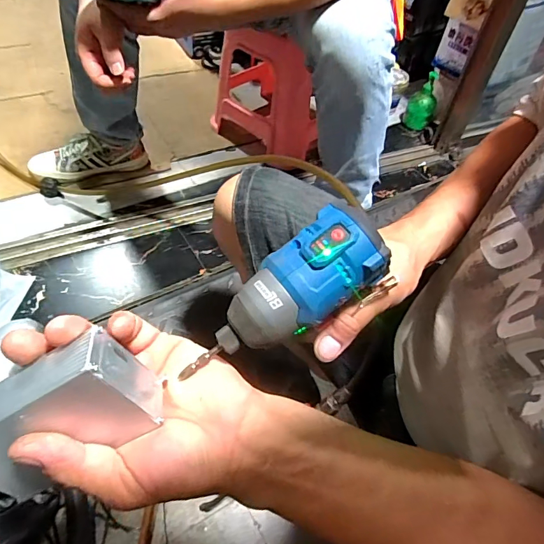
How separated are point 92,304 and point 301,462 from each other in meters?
0.658

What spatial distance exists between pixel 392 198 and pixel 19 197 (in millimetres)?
908

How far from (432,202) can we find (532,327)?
0.496ft

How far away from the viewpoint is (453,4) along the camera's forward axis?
111.3 cm

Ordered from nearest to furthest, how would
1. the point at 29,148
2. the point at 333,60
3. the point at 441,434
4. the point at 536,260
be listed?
the point at 536,260
the point at 441,434
the point at 333,60
the point at 29,148

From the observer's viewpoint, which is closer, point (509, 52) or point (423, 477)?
point (423, 477)

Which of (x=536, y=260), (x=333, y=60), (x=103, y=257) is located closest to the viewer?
(x=536, y=260)

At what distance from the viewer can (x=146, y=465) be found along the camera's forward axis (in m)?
0.238

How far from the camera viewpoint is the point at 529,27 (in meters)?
1.081

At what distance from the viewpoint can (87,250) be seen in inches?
34.71

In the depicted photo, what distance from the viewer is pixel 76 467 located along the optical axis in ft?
0.738

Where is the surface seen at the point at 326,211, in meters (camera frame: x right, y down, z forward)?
(0.037, -0.040, 0.279)

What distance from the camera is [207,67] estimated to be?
56.64 inches

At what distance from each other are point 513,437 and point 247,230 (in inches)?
13.06

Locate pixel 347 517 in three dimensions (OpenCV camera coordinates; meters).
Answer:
(0.045, 0.146, 0.250)

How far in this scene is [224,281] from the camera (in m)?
0.878

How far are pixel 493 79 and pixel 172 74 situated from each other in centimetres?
97.9

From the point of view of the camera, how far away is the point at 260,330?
0.264 metres

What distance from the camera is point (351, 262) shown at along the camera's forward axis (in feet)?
0.858

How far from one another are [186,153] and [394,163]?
1.904 feet

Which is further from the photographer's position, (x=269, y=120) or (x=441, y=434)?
(x=269, y=120)

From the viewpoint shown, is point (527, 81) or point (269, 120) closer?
point (269, 120)

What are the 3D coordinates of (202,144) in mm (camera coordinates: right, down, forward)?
(-192, -354, 1152)
